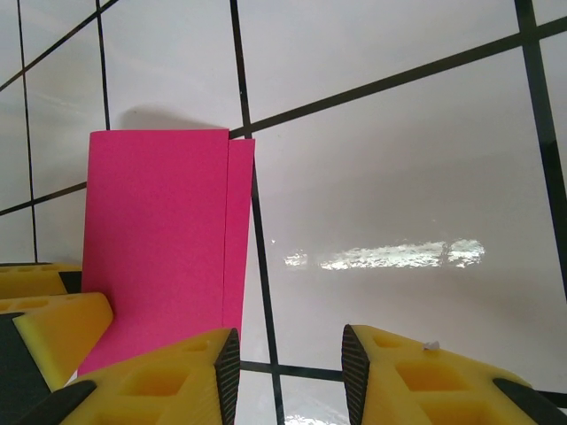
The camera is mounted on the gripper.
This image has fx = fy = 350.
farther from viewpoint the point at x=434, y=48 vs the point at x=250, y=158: The point at x=250, y=158.
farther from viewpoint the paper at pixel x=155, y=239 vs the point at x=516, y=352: The paper at pixel x=155, y=239.
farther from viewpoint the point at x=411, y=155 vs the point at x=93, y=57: The point at x=93, y=57.
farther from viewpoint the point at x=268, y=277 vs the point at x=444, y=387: The point at x=268, y=277.
